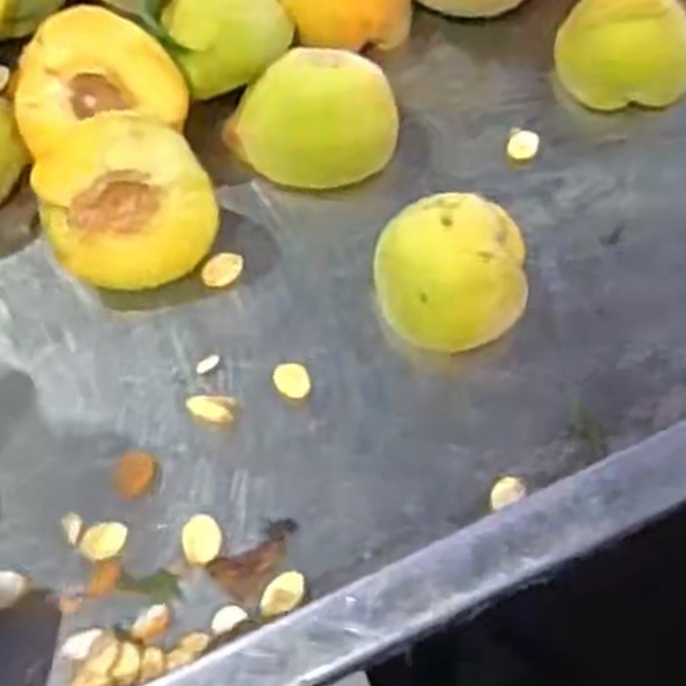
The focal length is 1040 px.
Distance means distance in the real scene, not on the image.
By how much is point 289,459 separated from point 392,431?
39 millimetres

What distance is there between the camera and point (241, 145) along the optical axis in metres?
0.428

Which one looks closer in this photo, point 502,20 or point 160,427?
point 160,427

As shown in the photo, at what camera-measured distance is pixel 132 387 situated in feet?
1.295

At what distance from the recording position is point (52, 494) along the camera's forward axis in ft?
1.239

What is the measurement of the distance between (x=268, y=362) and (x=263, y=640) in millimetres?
123

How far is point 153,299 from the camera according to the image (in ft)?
1.363

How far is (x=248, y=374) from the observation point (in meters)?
0.395

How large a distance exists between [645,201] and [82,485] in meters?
0.246

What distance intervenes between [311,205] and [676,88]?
16.1 cm

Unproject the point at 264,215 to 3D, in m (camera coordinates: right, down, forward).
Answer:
(-0.031, -0.052, 0.434)

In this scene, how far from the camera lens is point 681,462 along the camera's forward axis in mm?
323

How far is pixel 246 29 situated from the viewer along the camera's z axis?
1.382ft

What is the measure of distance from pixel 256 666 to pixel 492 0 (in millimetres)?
294

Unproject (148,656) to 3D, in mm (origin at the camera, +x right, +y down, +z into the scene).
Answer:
(-65, 106, 348)

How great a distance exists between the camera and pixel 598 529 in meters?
0.313

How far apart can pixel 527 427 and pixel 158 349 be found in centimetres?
14.3

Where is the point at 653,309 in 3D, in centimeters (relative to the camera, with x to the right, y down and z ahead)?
(12.1, -1.2, 40.1)

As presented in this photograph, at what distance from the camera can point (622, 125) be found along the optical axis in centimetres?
44.0
